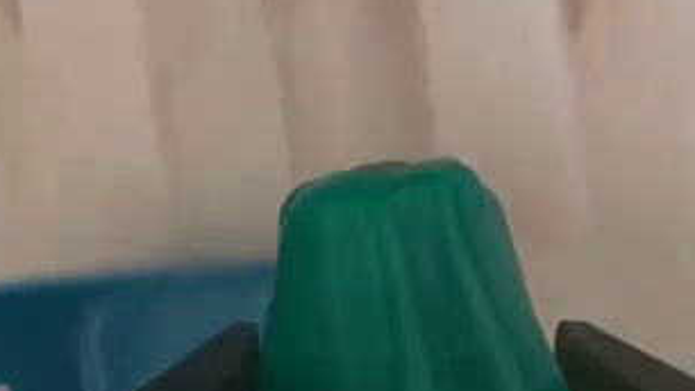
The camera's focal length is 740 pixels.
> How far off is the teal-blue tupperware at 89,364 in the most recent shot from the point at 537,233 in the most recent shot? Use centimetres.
16.6 cm
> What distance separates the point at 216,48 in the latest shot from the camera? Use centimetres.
25.3 cm
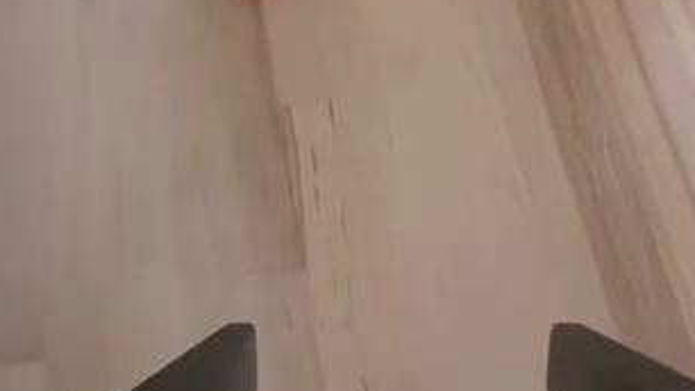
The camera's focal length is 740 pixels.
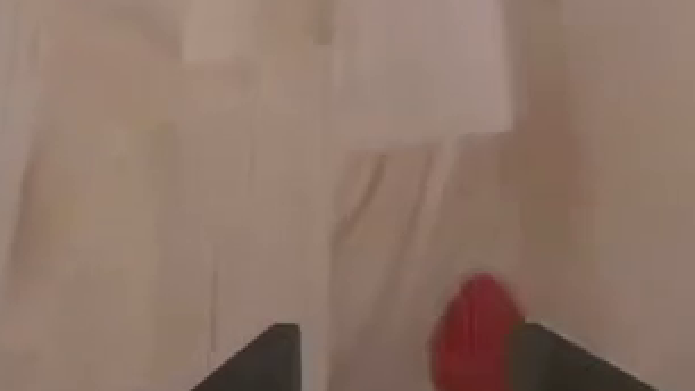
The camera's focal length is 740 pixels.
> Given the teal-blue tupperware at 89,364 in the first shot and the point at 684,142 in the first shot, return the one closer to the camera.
the point at 684,142 in the first shot
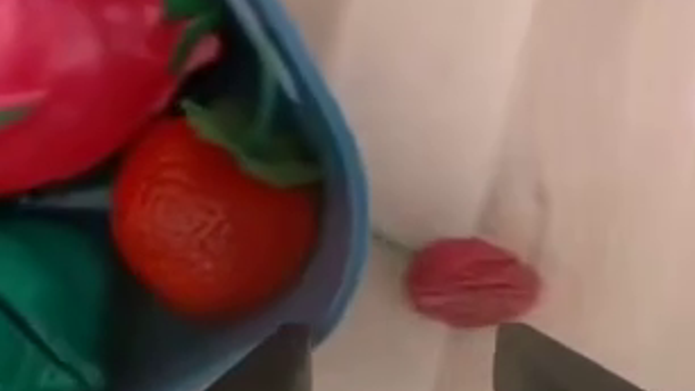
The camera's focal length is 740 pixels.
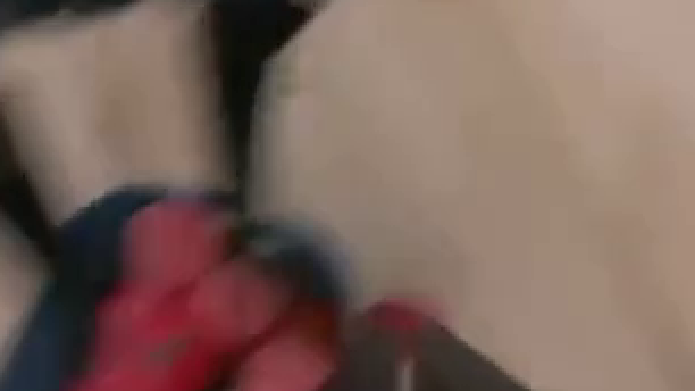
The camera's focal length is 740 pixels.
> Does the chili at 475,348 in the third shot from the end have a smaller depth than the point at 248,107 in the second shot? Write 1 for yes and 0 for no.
1
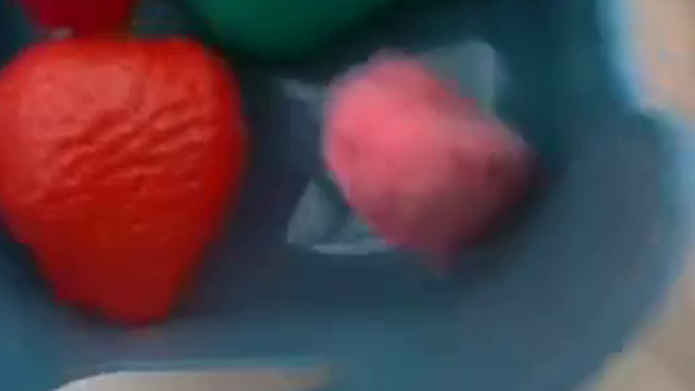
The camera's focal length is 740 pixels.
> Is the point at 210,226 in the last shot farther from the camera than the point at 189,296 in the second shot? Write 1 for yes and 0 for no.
0
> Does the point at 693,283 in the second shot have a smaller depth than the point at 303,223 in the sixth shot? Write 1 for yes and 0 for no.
0
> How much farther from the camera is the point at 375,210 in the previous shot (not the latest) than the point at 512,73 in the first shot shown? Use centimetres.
7.5 cm
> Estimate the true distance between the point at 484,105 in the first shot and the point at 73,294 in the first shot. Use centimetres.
15.1 cm
